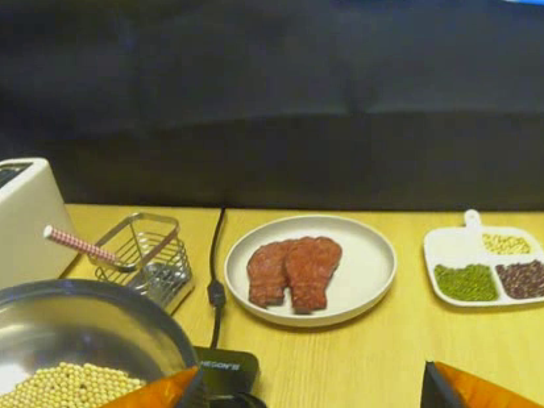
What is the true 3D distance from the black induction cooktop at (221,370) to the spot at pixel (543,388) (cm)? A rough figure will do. 29 cm
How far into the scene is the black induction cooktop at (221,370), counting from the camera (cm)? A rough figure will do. 32 cm
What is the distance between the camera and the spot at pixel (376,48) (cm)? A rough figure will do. 49 cm
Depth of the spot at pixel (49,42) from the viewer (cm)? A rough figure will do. 57 cm
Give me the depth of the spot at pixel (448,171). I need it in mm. 564 mm
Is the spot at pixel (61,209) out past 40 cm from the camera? yes
